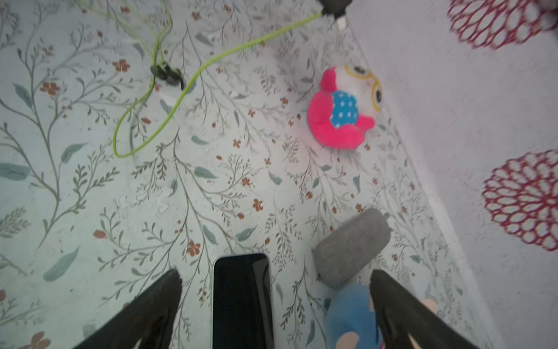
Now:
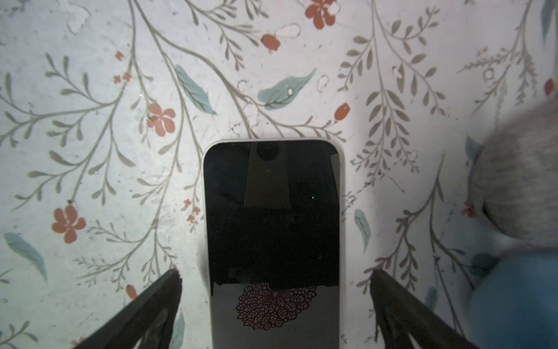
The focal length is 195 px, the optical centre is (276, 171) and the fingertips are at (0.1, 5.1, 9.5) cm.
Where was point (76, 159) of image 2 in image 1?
[146, 271]
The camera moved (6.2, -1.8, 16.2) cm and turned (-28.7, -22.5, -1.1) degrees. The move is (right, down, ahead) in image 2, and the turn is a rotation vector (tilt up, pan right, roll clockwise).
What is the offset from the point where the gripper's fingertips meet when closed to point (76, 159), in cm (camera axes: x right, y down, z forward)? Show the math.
In image 1: (146, 271)
Lens distortion: small
Without the rotation = (146, 271) rotated by (28.7, 22.5, 1.1) degrees = (245, 158)
Parallax in x = 245 - 76 = 169 px
Pixels from centre = 245 - 276 = -31 px
Depth = (focal length * move right - pixels from centre * move ahead) / parallax = (195 * 6.2 - (-31) * 16.2) / 169 = (1209 - (-502.2)) / 169 = 1711.2 / 169 = 10.1 cm
Right of the camera = (x - centre x) * depth / focal length = (76 - 276) * 10.1 / 195 = -10.4 cm
Down from the camera = (y - centre y) * depth / focal length = (159 - 171) * 10.1 / 195 = -0.6 cm
From the fingertips = (right, down, depth) - fingertips = (-10.4, -0.6, 10.1) - (0.1, 5.1, 9.5) = (-10.5, -5.7, 0.6) cm
Between the fingers? no
